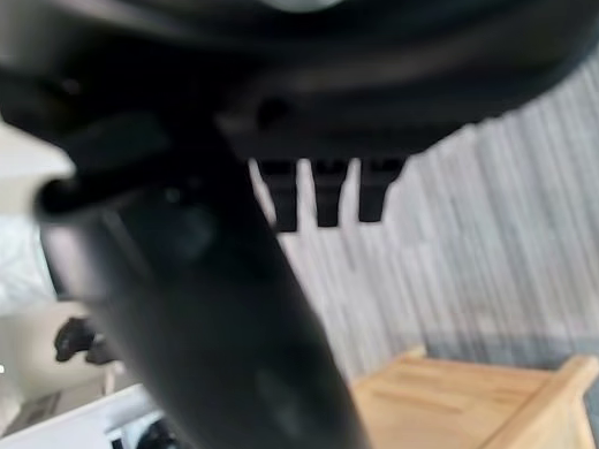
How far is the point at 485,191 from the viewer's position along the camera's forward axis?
72.7cm

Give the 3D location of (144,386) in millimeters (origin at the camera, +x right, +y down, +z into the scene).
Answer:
(-32, 34, 74)

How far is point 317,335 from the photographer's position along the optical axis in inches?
3.52

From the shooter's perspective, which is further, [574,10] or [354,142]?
[354,142]

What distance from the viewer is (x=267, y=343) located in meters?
0.079

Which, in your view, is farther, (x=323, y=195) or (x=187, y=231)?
(x=323, y=195)

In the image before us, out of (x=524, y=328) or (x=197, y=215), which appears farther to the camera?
(x=524, y=328)

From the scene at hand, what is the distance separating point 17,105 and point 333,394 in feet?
0.289

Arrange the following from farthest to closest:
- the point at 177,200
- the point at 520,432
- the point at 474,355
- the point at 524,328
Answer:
the point at 474,355 > the point at 524,328 > the point at 520,432 > the point at 177,200

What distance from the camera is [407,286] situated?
3.192 ft

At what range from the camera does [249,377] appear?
0.254ft

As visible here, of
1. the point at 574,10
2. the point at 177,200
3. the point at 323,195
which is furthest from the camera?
the point at 323,195

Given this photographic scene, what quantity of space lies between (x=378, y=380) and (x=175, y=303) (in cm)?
79.2

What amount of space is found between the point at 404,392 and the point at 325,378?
2.209 ft

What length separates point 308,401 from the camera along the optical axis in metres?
0.079

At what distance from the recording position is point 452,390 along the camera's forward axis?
60.7cm

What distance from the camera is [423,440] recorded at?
0.487 metres

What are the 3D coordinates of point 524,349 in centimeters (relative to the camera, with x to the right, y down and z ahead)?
(49.1, 27.3, 71.1)

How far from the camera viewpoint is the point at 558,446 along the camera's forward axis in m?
0.473

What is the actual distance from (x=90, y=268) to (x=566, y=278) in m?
0.787

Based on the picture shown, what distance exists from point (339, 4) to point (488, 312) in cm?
87.2

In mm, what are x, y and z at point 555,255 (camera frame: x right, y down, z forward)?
(496, 59, 630)

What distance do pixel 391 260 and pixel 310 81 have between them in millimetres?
997
